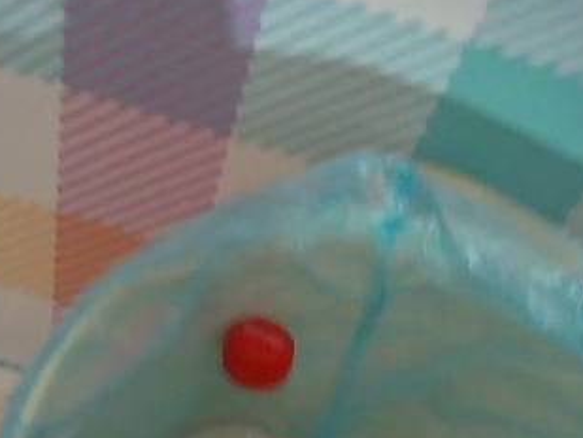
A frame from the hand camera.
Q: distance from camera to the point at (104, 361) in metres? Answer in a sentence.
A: The z-distance from the camera to the point at (104, 361) is 0.229m.
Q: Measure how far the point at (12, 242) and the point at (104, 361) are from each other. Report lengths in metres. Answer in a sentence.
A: The point at (12, 242) and the point at (104, 361) sit about 0.258m from each other.
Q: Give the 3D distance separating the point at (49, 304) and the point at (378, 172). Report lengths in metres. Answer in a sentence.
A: Measured point to point, the point at (49, 304) and the point at (378, 172) are 0.294m apart.
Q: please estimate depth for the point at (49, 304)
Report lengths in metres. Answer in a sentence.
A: The distance from the camera to the point at (49, 304) is 0.494m.
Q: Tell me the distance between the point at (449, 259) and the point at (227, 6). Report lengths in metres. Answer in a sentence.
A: Measured point to point, the point at (449, 259) and the point at (227, 6) are 0.146m apart.
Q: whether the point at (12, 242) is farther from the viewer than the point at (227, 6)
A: yes
